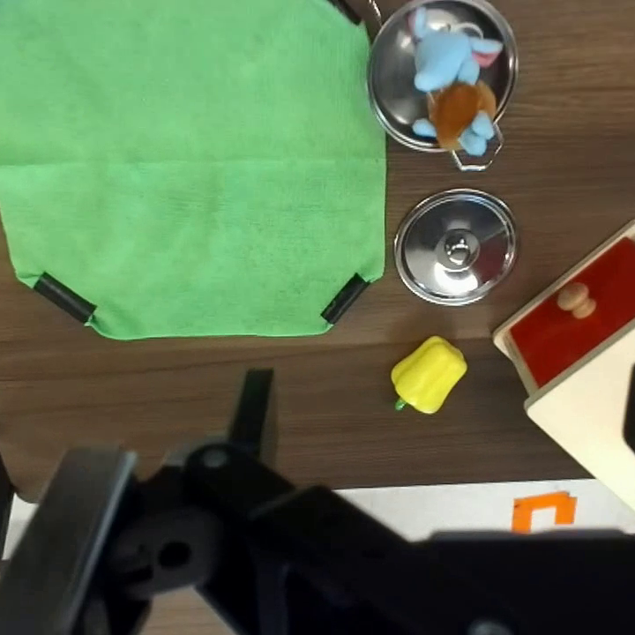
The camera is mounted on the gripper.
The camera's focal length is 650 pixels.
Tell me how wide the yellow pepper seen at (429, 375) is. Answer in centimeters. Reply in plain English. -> A grasp on the yellow pepper seen at (429, 375) requires a jaw opening of about 5.0 cm.
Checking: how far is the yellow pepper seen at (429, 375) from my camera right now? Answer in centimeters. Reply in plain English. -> The distance between the lens and the yellow pepper seen at (429, 375) is 52.3 cm.
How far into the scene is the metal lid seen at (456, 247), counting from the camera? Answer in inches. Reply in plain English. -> In camera coordinates, the metal lid seen at (456, 247) has a depth of 20.0 in.
